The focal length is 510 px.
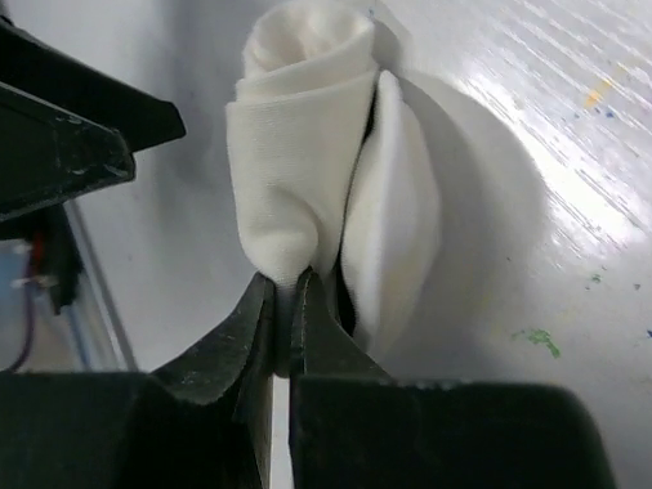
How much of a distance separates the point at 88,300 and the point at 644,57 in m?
0.348

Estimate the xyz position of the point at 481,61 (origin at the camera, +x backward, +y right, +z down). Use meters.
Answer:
(-0.112, 0.035, -0.041)

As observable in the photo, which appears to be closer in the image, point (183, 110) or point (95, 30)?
point (183, 110)

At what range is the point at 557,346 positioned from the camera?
108mm

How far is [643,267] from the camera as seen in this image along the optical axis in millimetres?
94

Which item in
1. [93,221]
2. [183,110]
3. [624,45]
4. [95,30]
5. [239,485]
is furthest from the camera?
[93,221]

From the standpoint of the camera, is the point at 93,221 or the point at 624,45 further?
the point at 93,221

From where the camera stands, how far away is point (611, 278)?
98 mm

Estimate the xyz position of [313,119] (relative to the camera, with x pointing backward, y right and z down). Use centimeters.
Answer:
(-12.0, -0.3, -3.0)

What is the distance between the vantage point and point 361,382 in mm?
34

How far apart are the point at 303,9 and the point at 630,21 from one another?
0.073 metres

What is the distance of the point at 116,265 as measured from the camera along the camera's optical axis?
1.001 feet

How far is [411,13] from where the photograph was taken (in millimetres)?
124

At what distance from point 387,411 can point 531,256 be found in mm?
87

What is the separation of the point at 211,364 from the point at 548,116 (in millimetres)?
81

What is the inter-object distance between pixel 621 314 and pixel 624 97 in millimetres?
41

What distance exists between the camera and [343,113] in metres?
0.121

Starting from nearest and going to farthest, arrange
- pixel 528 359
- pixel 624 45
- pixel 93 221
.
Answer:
pixel 624 45
pixel 528 359
pixel 93 221

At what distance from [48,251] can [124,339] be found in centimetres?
13.6

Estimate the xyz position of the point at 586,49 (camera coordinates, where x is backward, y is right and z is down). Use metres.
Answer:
(-0.096, 0.050, -0.037)

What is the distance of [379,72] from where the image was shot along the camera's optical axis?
0.128 m

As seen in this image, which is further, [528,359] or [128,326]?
[128,326]

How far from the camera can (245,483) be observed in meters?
0.069
